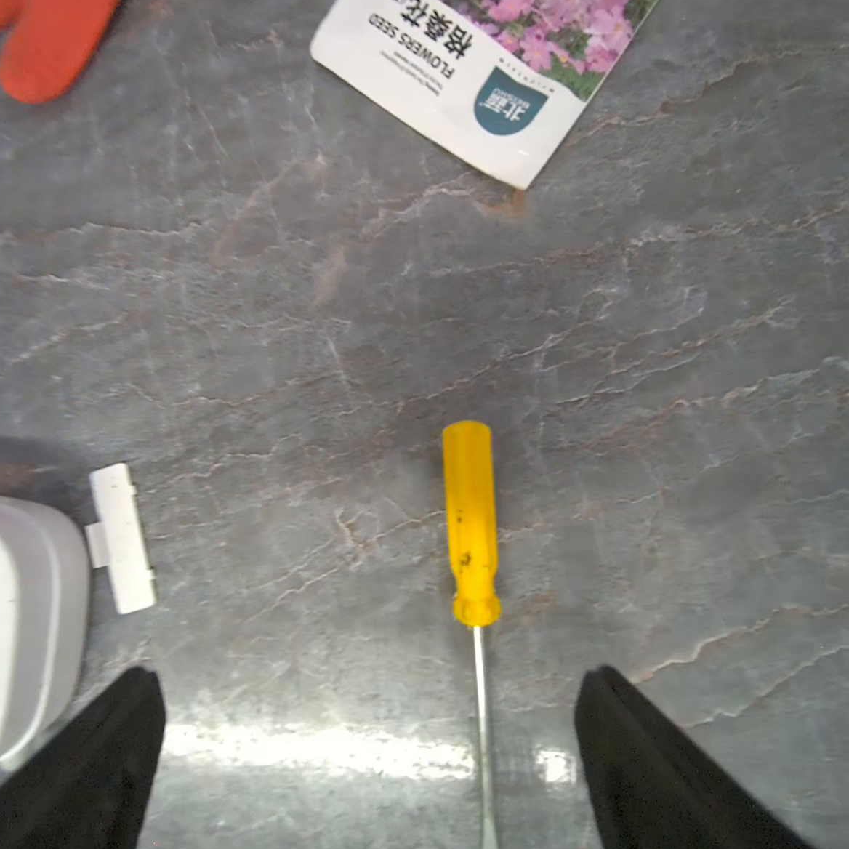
Should the hand be moved left or right to match up with the screwdriver at [469, 483]?
right

how far do the fingers have to go forward to get to the screwdriver at [469, 483]
[centimetres] Just the number.
8.5

